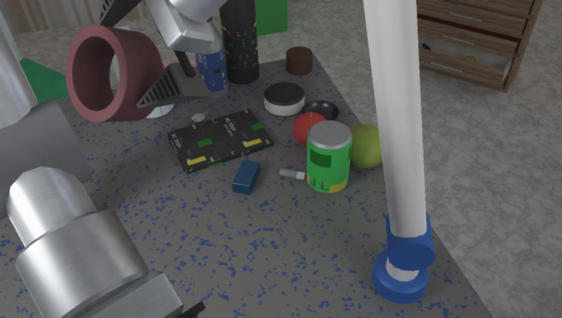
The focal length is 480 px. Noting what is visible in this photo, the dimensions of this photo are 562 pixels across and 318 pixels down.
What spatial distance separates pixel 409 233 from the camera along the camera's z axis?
0.603 meters

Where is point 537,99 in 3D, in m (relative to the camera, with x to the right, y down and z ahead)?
(1.325, -0.306, 2.497)

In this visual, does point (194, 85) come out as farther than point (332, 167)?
No

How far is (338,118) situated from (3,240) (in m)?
0.649

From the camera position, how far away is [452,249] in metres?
1.816

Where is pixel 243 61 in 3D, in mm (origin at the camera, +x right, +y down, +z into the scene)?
(-82, -214, 1065)

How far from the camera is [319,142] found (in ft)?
2.560

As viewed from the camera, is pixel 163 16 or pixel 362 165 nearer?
pixel 163 16

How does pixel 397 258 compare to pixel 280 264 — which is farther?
pixel 280 264

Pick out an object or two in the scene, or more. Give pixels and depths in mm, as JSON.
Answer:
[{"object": "book", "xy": [219, 140], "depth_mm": 942}, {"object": "can", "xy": [329, 156], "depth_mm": 783}, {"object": "plug", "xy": [291, 173], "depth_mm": 868}, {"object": "cylinder", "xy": [299, 61], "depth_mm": 1098}]

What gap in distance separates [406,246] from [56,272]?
423 mm

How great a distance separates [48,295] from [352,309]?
18.25 inches

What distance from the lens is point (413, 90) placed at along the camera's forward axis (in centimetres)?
46.8

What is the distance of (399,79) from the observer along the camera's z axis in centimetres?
45.6

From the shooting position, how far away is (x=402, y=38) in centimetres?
42.8

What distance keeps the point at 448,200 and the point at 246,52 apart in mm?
1284

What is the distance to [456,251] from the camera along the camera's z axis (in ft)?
5.936

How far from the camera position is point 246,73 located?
108.6 centimetres
